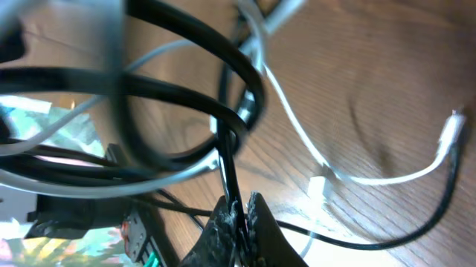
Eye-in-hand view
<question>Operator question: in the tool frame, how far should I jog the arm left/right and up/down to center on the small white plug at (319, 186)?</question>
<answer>7.8 centimetres right, 6.9 centimetres down</answer>
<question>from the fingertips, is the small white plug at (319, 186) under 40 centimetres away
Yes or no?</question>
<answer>Yes</answer>
